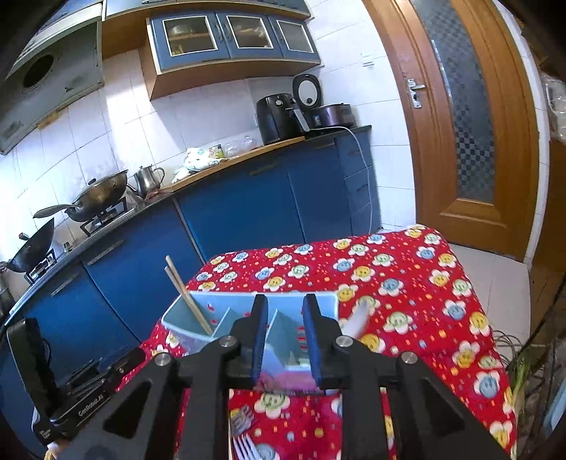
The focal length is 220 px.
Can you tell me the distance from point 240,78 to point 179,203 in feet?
3.38

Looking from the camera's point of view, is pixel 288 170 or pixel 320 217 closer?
pixel 288 170

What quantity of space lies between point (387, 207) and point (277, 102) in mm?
1025

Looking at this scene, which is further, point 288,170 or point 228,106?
point 228,106

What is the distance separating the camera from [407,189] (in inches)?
48.54

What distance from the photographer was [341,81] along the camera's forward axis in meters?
1.12

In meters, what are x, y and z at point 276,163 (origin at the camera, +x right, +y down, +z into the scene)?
(-0.028, -0.335, 0.839)

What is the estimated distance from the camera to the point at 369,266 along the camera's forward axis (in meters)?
0.36

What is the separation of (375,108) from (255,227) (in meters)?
1.08

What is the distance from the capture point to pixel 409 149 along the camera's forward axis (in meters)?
1.08

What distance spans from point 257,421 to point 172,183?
77.3 cm

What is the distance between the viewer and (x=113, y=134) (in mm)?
744

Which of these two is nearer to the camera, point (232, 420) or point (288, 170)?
point (232, 420)

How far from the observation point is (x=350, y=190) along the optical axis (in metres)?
1.19

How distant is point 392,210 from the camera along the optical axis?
55.51 inches

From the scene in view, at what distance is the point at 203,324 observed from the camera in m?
0.26

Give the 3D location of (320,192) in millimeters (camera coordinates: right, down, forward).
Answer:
(182, -264, 1040)
